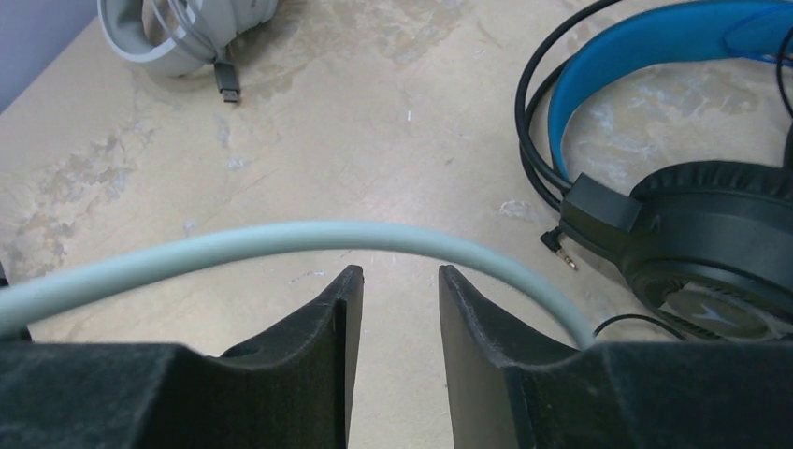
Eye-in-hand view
1. If the white-grey headset near (180,32) and the blue headband near (655,37) swapped places, on which side of the blue headband near (655,37) would the white-grey headset near (180,32) then be in the image, left or right?
right
2. If the white-grey headset near (180,32) is going to bump into the blue headband near (655,37) by moving sideways, it has to move which way in the picture, left or right?
right
